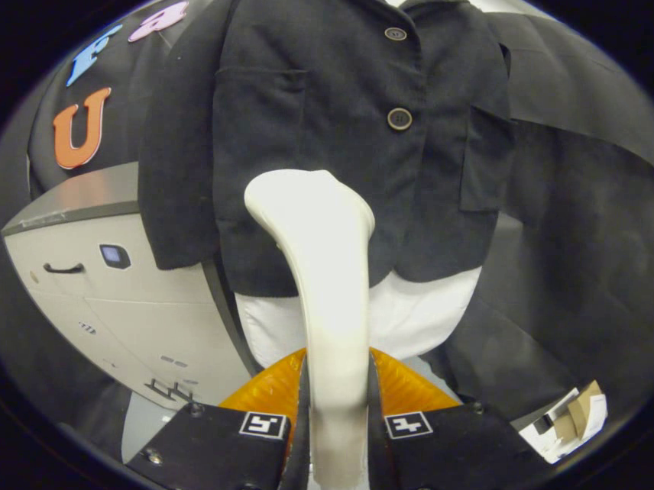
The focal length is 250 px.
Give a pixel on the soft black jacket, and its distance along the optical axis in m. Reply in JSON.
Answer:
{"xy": [335, 127], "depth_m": 0.177}

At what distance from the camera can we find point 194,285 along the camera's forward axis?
24.8 cm

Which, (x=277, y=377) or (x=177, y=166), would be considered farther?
(x=177, y=166)

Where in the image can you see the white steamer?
[324,279]

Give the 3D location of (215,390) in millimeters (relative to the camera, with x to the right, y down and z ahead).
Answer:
(-257, 365, 409)

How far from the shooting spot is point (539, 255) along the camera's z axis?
0.573 meters

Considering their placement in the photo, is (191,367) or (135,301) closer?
(135,301)

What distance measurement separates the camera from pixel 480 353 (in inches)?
32.52

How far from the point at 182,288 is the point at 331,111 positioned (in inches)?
10.18

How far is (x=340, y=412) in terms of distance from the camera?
85 millimetres

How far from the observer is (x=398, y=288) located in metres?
0.272

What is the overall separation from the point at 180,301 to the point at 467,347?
1.143m

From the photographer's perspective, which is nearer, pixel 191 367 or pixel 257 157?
pixel 257 157

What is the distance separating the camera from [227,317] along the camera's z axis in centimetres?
27.8

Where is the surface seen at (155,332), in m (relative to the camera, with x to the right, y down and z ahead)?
(-0.256, 0.143, 0.272)

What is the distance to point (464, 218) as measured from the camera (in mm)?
245

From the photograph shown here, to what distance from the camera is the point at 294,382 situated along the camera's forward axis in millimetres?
94

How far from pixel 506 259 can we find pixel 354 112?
836 mm

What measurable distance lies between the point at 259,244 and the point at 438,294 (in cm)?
23.0
